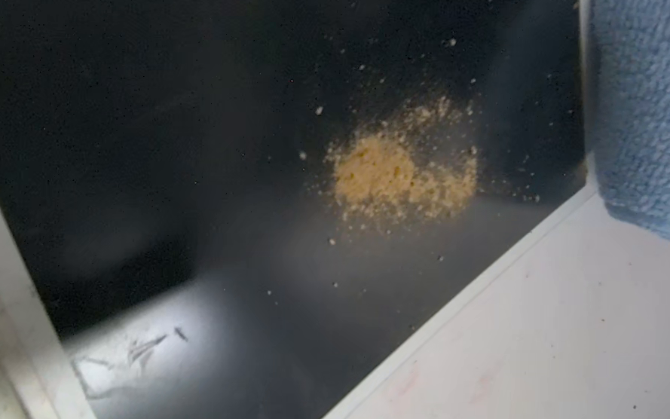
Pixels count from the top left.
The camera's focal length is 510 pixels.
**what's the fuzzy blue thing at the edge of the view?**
looks like a towel or cloth

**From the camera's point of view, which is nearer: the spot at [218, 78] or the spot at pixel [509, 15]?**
spot at [218, 78]

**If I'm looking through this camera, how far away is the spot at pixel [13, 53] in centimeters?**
8.1

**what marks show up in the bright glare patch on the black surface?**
dark, scratch-like streaks

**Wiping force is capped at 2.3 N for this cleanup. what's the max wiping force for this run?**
2.3 N

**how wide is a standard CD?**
A standard CD is 12 cm across.

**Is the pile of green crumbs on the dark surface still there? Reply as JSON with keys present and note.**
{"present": true, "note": "there is a crumb pile, but it's yellowish-tan, not green"}

